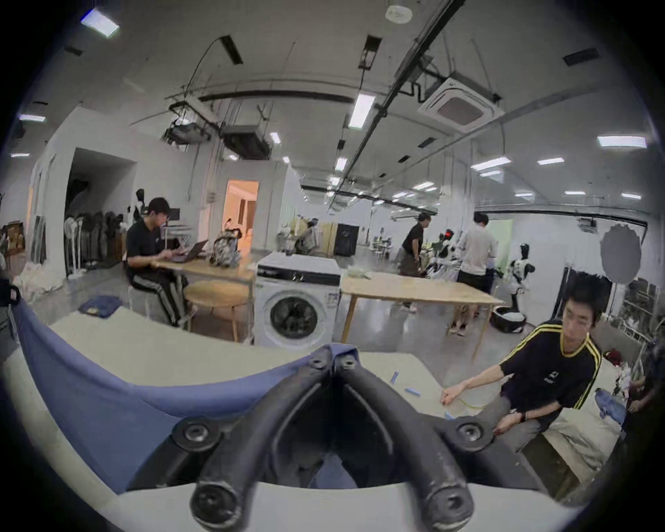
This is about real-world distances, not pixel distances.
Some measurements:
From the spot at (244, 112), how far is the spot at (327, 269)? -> Straight line: 687cm.
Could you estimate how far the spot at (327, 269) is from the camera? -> The depth is 141cm.
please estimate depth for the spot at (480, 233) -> I'd say 212cm.
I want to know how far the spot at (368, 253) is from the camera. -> Somewhere near 825cm.
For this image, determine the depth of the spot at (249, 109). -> Approximately 495cm.
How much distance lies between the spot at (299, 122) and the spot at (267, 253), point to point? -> I'd say 508cm.
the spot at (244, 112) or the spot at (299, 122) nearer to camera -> The spot at (244, 112), by the look of it.
